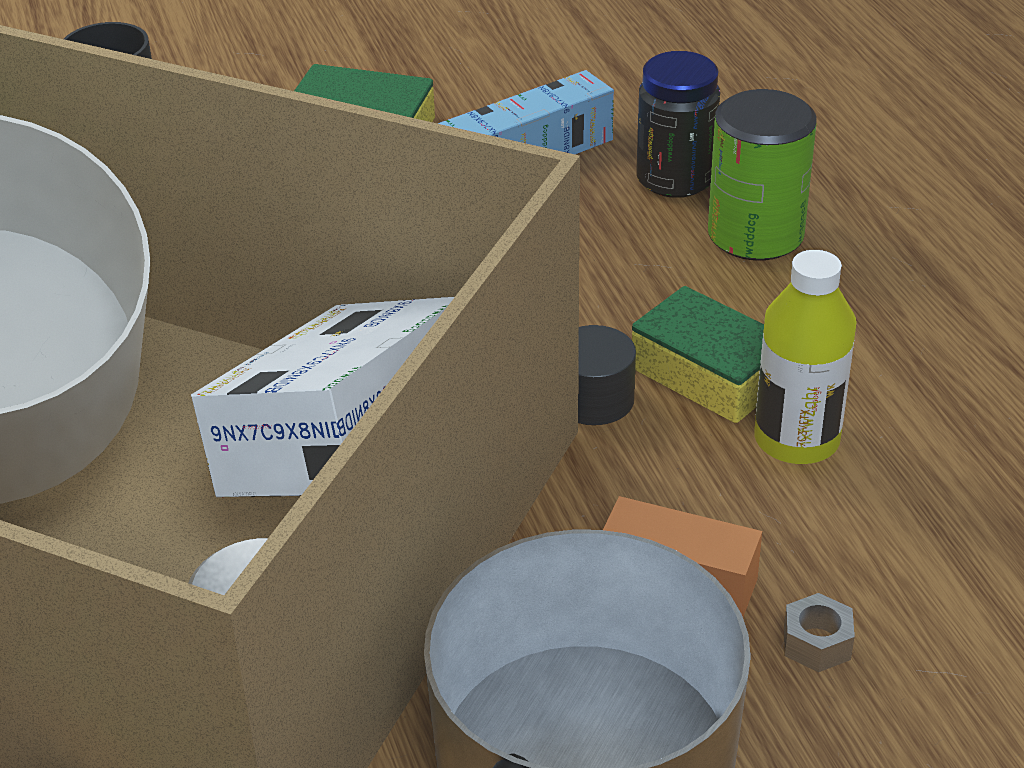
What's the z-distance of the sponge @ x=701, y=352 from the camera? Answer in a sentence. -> From the viewpoint of this photo, the sponge @ x=701, y=352 is 1.193 m away.
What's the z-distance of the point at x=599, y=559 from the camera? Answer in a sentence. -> From the viewpoint of this photo, the point at x=599, y=559 is 0.997 m away.
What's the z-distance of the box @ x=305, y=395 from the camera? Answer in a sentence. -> From the viewpoint of this photo, the box @ x=305, y=395 is 0.977 m away.
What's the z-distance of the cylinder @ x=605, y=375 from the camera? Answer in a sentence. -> From the viewpoint of this photo, the cylinder @ x=605, y=375 is 1.171 m away.
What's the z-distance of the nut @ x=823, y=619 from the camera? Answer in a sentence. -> From the viewpoint of this photo, the nut @ x=823, y=619 is 1.048 m away.
